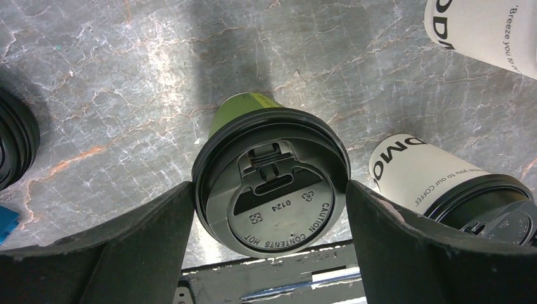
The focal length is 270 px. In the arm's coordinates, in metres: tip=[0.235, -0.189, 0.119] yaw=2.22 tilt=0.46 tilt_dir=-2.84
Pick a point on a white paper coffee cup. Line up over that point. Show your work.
White paper coffee cup: at (486, 28)
Going straight down, the gripper lands at: (269, 187)
Error right in the picture ≈ 0.144 m
Error up in the picture ≈ 0.078 m
Picture right, in the arm's axes = (cos(yaw), sin(yaw)) = (cos(2.22), sin(2.22)) = (-0.605, 0.797)
Picture up, in the arm's axes = (-sin(yaw), cos(yaw)) = (-0.797, -0.605)
Move = error right * picture right + error up * picture up = 0.144 * (-0.605, 0.797) + 0.078 * (-0.797, -0.605) = (-0.149, 0.068) m
Target = tip + move = (0.235, -0.189) + (-0.149, 0.068) = (0.086, -0.121) m
Distance to move = sqrt((-0.149)^2 + 0.068^2) = 0.164 m
Lined up to begin with (within 0.02 m)? 0.164 >= 0.02, so no
